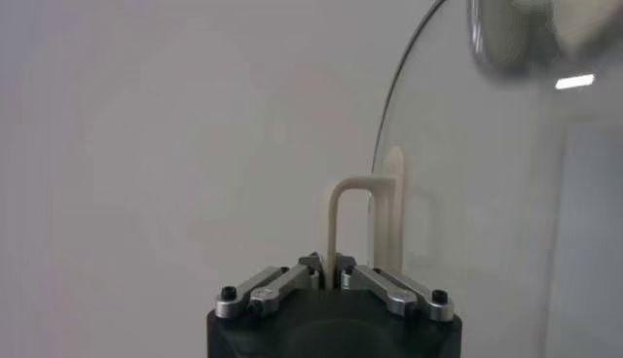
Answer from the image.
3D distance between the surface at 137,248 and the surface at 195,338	198 millimeters.
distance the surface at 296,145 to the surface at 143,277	383 millimeters.
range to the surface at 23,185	621 millimeters.
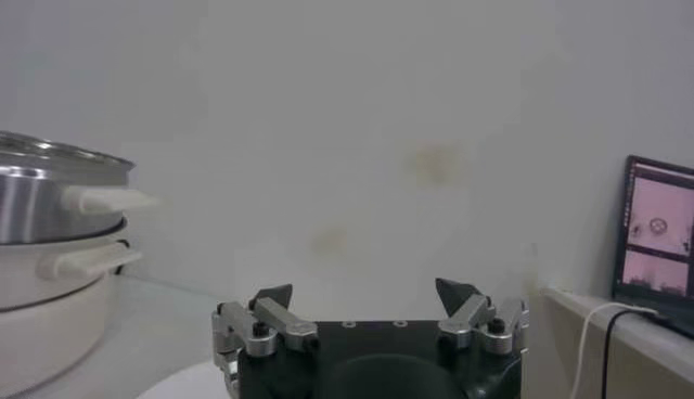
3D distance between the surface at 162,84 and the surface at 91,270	438 millimeters.
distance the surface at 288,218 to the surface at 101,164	320 millimeters.
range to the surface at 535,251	639 millimeters.
